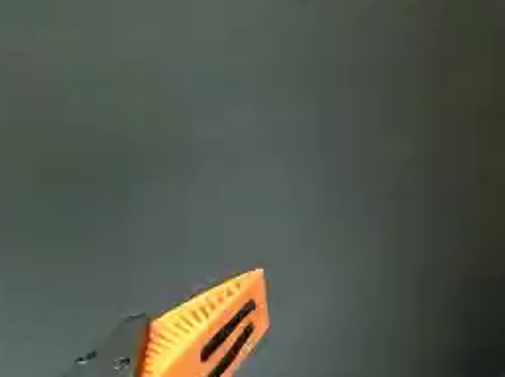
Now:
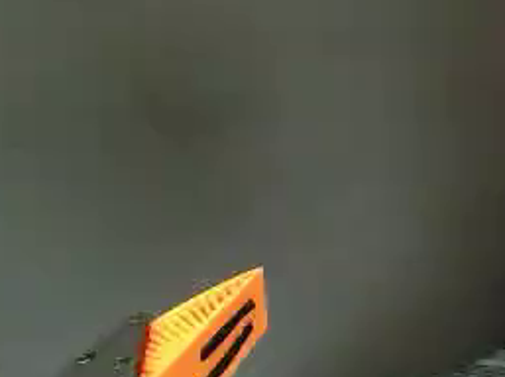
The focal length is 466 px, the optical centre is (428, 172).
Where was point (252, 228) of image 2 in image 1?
[67, 362]
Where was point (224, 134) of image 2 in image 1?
out of view
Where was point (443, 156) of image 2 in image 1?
[315, 241]
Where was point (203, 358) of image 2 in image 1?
on the gripper
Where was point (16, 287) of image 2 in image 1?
out of view
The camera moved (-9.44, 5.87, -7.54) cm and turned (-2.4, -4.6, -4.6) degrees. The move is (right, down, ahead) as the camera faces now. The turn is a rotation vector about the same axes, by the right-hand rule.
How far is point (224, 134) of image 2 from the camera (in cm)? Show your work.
Same point in image 1: out of view, so can't triangulate
Depth by eye ≈ 40.1 cm
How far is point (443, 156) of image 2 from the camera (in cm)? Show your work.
Same point in image 1: (315, 241)
Lens distortion: small
Corrected for the turn = (315, 241) rotated by (2.4, 4.6, 4.6) degrees = (350, 213)
Shift in x = 350 - 443 = -93 px
Pixels from centre = 350 - 428 = -78 px
Depth = (focal length × move right - pixels from centre × move ahead) / shift = (466 × (-9.44) - (-78) × (-7.54)) / (-93) = (-4399.04 - 588.12) / (-93) = -4987.16 / (-93) = 53.6 cm
